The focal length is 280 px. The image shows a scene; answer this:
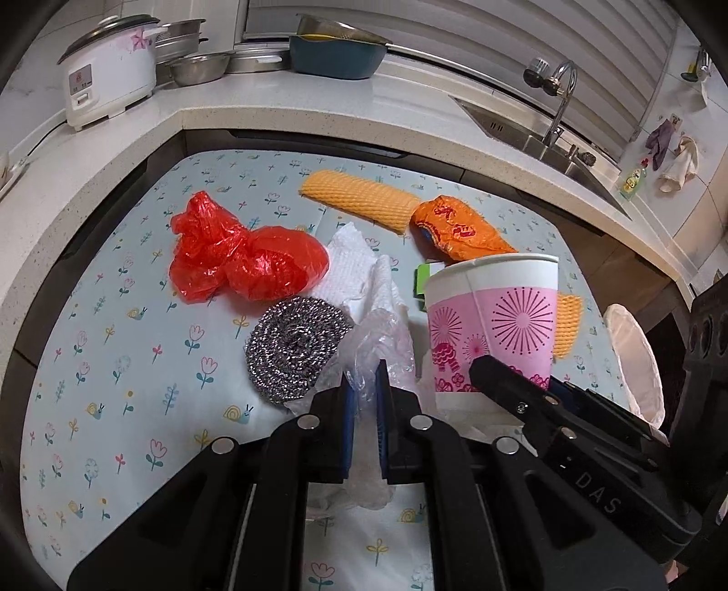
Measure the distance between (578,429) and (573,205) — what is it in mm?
545

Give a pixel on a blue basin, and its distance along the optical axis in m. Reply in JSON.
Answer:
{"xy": [337, 55], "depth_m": 0.484}

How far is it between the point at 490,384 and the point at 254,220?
0.902 ft

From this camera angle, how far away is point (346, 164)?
1.289 ft

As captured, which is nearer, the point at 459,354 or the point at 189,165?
the point at 459,354

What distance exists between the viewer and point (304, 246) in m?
0.20

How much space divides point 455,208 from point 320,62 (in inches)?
21.63

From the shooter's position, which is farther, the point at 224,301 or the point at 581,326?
the point at 581,326

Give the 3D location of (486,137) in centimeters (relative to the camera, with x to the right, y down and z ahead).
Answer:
(23.8, -30.8, 45.0)

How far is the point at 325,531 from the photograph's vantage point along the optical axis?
0.424ft

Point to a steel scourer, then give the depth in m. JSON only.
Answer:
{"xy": [296, 346], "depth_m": 0.171}

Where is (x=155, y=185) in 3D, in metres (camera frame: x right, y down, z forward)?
(-0.311, -0.162, 0.306)

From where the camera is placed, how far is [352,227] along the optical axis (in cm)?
28.5

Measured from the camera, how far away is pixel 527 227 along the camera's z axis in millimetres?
396

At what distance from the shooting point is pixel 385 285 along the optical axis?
9.23 inches

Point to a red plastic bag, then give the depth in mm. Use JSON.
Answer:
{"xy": [241, 255], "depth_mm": 183}

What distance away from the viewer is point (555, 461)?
6.7cm

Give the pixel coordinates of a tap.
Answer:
(562, 113)

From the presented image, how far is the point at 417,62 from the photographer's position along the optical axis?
0.68 metres

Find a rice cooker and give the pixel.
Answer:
(109, 68)

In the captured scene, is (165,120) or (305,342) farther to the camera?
(165,120)

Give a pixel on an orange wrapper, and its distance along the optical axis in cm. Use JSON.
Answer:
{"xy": [460, 227], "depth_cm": 28.1}

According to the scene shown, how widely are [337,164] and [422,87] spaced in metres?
0.60
